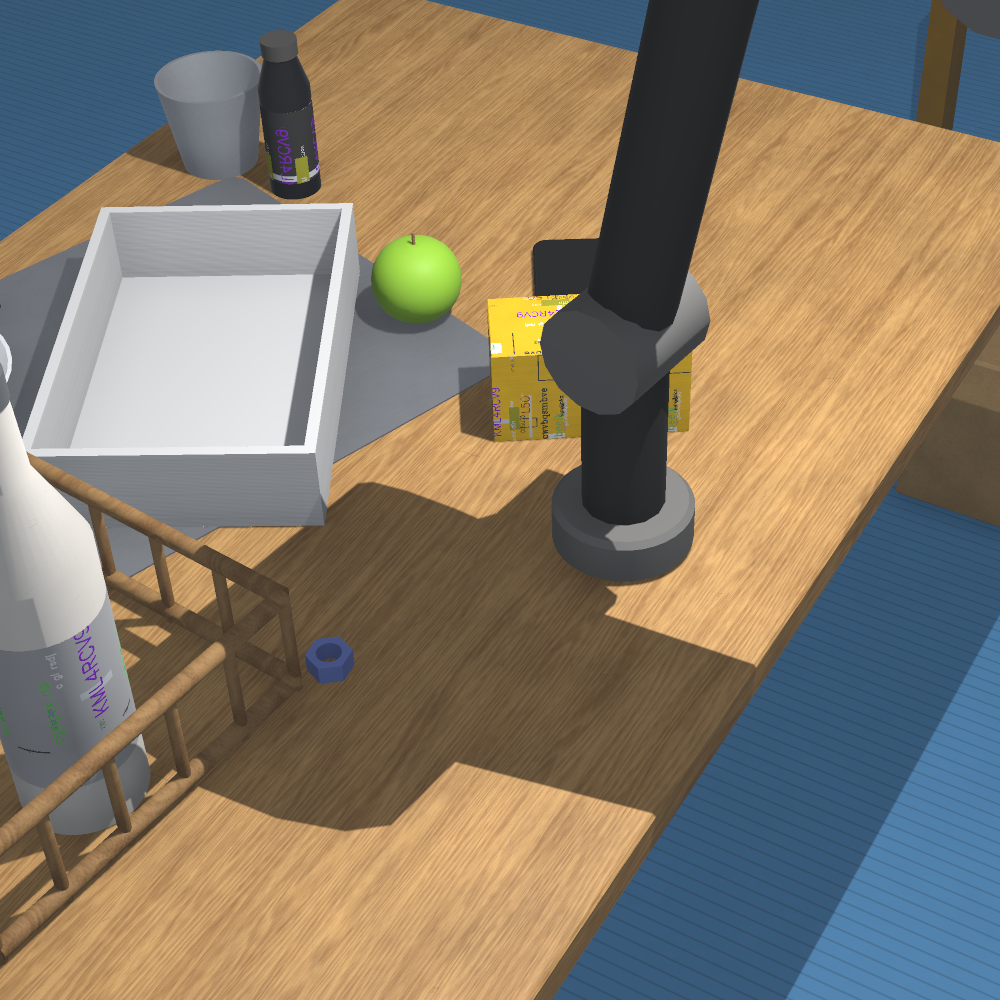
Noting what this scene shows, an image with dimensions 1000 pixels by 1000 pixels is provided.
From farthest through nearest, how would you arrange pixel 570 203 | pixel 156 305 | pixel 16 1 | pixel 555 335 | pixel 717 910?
pixel 16 1, pixel 717 910, pixel 570 203, pixel 156 305, pixel 555 335

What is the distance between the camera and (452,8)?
1.81m

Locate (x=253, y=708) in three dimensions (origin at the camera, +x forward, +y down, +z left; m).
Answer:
(1.102, 0.125, 0.147)

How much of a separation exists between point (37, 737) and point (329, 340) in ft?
1.33

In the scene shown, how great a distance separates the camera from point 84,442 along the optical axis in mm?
1314

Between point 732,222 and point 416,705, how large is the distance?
1.894 feet

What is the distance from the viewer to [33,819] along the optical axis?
958 millimetres

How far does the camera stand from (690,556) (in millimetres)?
1210

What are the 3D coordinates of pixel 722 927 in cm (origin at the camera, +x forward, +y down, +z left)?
(182.3, 42.3, -22.0)

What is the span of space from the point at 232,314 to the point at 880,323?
0.50 metres

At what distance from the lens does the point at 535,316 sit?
129.0 cm

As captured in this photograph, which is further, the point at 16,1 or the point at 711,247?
the point at 16,1

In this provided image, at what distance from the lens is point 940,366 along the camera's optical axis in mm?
1355

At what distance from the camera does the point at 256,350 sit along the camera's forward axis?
1.39 m

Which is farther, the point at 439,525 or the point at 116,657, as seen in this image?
the point at 439,525

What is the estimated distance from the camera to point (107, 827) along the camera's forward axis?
105.4 centimetres

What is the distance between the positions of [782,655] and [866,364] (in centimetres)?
79.0
